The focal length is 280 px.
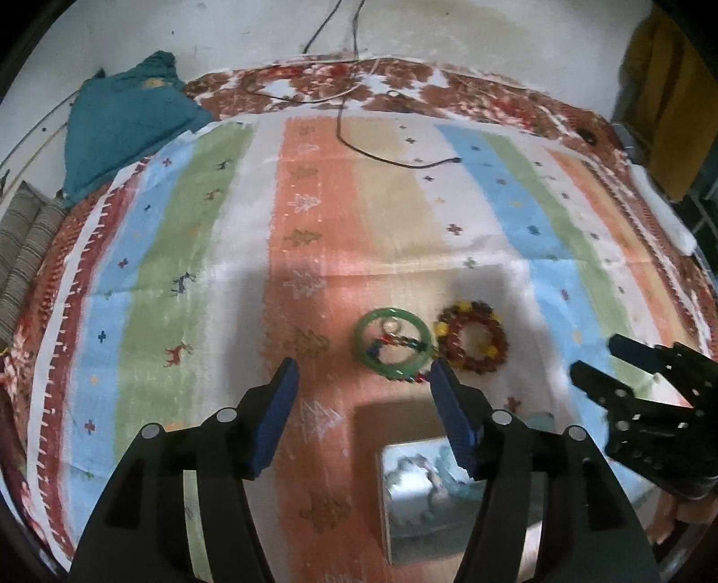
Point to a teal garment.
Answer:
[121,126]

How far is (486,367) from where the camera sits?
0.253m

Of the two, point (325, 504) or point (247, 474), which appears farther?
point (325, 504)

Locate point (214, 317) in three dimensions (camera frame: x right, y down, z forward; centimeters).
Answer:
(-15.2, 2.2, 25.2)

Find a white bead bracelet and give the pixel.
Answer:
(420, 487)

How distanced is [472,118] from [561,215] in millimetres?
365

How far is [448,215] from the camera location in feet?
1.167

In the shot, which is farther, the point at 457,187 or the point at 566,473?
the point at 457,187

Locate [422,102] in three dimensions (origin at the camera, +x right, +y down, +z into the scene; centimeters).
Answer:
(15.2, -49.7, 57.0)

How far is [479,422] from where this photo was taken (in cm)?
7.4

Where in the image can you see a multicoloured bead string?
(406,345)

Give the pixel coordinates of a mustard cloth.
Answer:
(664,90)

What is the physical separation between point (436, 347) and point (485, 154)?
1.431 feet

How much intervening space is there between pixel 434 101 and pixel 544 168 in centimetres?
33.0

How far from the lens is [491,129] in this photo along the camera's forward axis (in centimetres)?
55.3

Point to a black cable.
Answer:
(379, 158)

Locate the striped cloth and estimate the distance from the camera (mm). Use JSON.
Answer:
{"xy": [225, 269], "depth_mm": 279}

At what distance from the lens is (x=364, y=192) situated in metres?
0.366

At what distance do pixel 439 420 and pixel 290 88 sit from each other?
2.508 ft

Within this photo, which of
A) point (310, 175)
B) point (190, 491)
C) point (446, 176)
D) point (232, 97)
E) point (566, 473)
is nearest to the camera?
point (566, 473)

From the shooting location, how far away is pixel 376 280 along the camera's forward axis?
0.294 m

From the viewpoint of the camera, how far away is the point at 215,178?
0.365 meters

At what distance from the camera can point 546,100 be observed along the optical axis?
671mm
